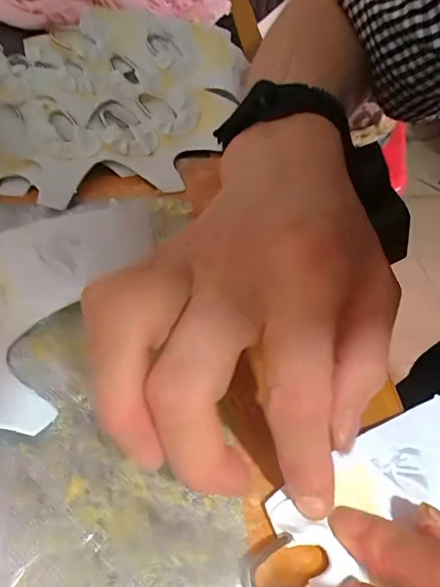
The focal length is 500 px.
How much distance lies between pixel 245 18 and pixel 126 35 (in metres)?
0.251

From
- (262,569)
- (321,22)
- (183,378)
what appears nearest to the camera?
(183,378)

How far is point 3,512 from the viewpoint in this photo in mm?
160

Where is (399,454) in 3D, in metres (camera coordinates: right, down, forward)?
(0.067, 0.060, 0.184)

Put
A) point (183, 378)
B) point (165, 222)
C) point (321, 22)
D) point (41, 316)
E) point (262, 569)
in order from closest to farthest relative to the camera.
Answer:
point (183, 378), point (262, 569), point (41, 316), point (165, 222), point (321, 22)

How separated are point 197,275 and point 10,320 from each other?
9.6 cm

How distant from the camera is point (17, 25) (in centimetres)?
38.3

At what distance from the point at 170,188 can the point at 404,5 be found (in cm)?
15.7

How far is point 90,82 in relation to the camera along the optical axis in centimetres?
30.4

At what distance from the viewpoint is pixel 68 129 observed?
0.282 meters

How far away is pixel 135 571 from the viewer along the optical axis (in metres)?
0.152

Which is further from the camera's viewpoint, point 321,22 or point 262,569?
point 321,22

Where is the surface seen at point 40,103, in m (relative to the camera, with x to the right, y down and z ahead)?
(-0.103, -0.109, 0.286)

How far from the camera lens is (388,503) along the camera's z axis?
0.566 feet

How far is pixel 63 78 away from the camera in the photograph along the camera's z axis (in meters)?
0.300

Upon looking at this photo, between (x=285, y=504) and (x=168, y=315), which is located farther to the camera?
(x=285, y=504)

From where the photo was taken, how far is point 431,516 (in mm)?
155

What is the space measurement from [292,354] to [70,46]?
0.267 meters

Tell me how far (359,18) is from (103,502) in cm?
29.3

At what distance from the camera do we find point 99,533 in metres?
0.157

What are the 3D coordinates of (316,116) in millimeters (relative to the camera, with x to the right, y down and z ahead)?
(45, -81, 229)

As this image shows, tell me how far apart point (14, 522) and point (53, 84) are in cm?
24.3
